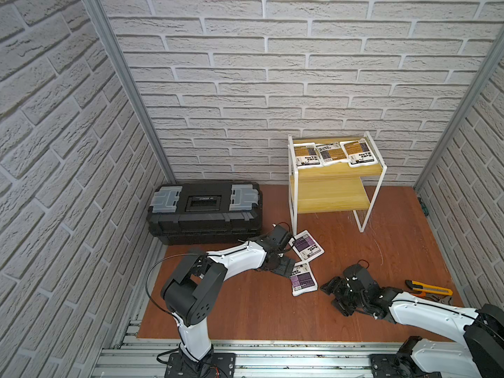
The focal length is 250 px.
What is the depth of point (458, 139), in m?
0.990
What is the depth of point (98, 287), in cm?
75.9
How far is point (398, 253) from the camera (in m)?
1.017
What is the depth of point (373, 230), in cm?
107.7
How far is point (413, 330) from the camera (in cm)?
83.5
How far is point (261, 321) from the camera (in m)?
0.848
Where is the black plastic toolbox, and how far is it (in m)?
(179, 212), 0.904 m
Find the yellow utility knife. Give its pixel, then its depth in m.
(413, 285), 0.907 m
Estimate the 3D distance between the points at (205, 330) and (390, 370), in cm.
55.2
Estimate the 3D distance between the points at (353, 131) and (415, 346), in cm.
78.3
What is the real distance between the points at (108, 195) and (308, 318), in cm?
75.4
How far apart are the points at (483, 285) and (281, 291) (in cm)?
69.0
